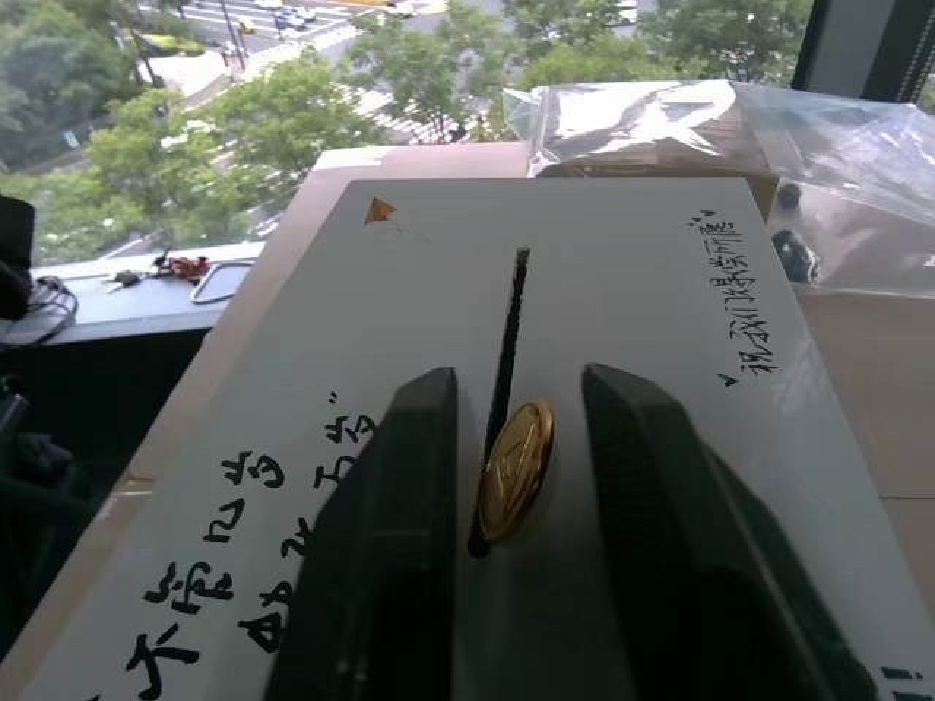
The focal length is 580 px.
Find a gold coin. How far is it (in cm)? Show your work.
Position in the image: (514, 473)
Endpoints: (486, 540), (544, 401)
Apparent size = √((544 − 486)² + (540 − 401)²) = 151 px
True size ≈ 2.3 cm
Depth = focal length × true size / apparent size = 580 × 2.3 / 151 = 8.8 cm
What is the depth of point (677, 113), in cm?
30.5
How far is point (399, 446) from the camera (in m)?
0.073
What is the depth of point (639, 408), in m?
0.079
